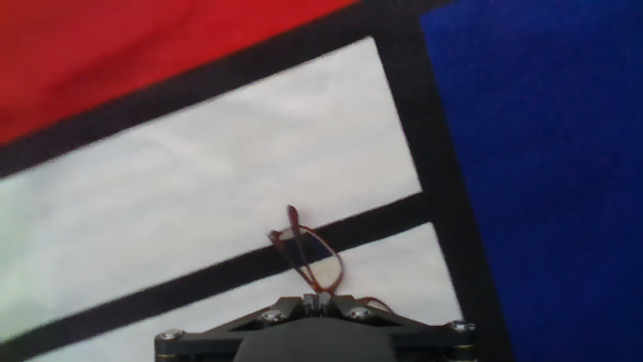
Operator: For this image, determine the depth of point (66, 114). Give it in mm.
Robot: Roughly 263 mm from the viewpoint.
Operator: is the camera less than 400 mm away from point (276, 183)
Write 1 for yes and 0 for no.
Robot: 1
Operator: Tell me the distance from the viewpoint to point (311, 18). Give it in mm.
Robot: 250 mm, roughly.
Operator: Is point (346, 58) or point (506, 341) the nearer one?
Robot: Point (346, 58), by the look of it.
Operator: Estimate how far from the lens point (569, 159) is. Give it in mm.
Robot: Depth: 272 mm.
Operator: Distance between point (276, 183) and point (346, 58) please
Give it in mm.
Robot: roughly 84 mm
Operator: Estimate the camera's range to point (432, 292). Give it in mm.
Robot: Maybe 295 mm.
